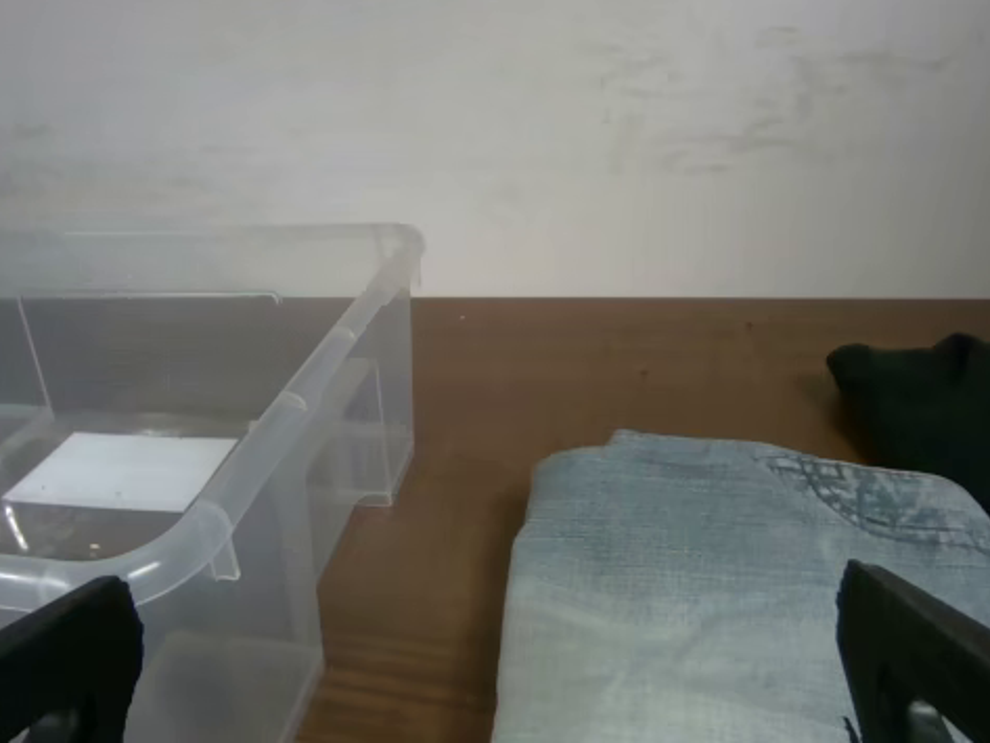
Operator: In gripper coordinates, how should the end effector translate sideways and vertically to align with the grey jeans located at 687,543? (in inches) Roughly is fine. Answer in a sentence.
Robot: To line the gripper up with the grey jeans located at 687,543 in its own frame, it should move 4 in to the right and 4 in down.
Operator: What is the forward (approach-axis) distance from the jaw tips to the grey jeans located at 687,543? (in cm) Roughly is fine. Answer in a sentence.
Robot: The gripper's remaining advance to be level with the grey jeans located at 687,543 is 15 cm.
